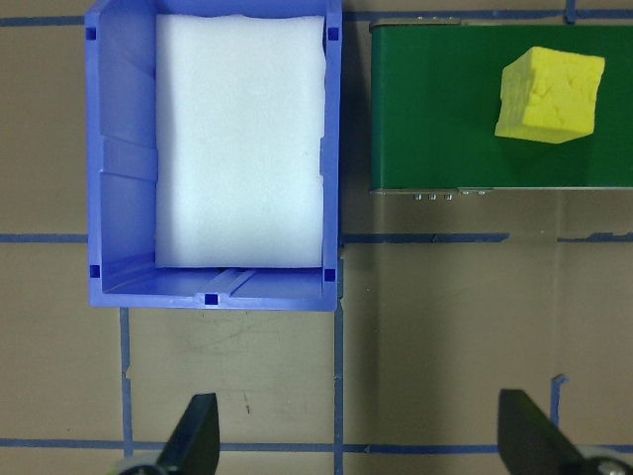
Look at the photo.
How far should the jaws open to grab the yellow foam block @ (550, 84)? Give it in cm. 7.5
